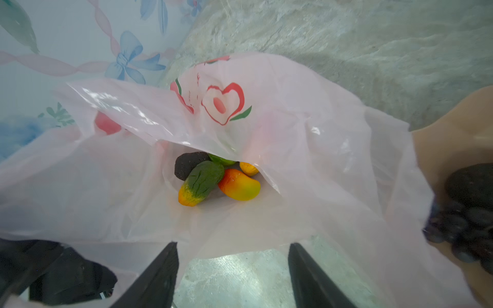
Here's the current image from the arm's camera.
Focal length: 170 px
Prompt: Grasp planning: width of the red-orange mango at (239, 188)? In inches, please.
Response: ~1.7 inches

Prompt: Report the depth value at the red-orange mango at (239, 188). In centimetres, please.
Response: ~27.7 centimetres

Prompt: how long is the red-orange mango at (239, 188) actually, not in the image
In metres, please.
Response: ~0.063 metres

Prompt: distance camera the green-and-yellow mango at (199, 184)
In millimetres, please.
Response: ~265 millimetres

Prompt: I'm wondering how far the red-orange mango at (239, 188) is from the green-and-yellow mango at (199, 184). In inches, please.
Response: ~2.5 inches

